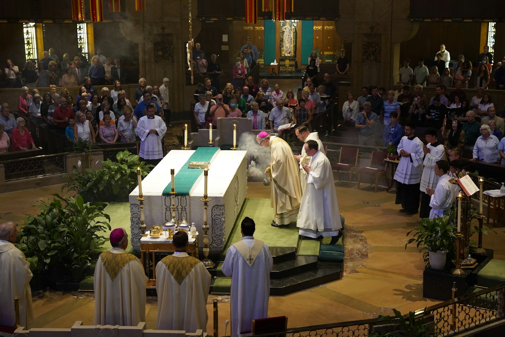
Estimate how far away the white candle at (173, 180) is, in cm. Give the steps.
Edge pixels: (172, 168), (173, 192)
Physical size ~ 31.6 cm
Size in the image = sqrt((173 - 172)**2 + (192 - 168)**2) = 24 px
Focal length ~ 630 px
Depth = focal length * physical size / size in the image = 630 * 31.6 / 24 = 829.5 cm
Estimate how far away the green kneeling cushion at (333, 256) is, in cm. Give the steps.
Edge pixels: (318, 255), (343, 257)
Physical size ~ 36.3 cm
Size in the image = sqrt((343 - 318)**2 + (257 - 255)**2) = 25 px
Depth = focal length * physical size / size in the image = 630 * 36.3 / 25 = 914.8 cm
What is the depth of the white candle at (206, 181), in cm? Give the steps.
Edge pixels: (205, 168), (205, 197)
Physical size ~ 37.0 cm
Size in the image = 197 - 168 = 29 px
Depth = focal length * physical size / size in the image = 630 * 37.0 / 29 = 803.8 cm
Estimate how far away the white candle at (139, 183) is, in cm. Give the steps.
Edge pixels: (138, 167), (140, 196)
Physical size ~ 37.3 cm
Size in the image = sqrt((140 - 138)**2 + (196 - 167)**2) = 29 px
Depth = focal length * physical size / size in the image = 630 * 37.3 / 29 = 810.3 cm
